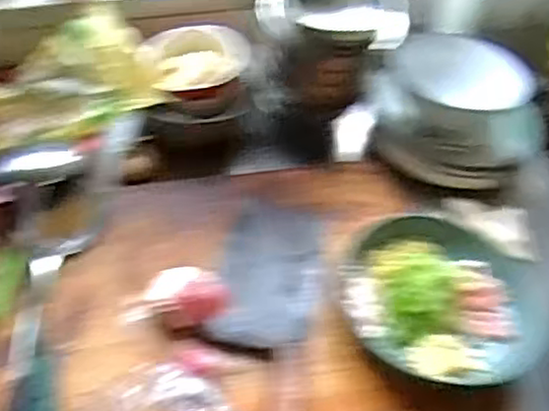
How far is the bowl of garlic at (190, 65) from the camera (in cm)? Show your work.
Edge pixels: (144, 53), (251, 53)
Real span ≈ 12.6 cm
Span in pixels = 251 - 144 = 107 px
Focal length ≈ 680 px
Depth = focal length × real span / span in pixels = 680 × 12.6 / 107 = 80.1 cm
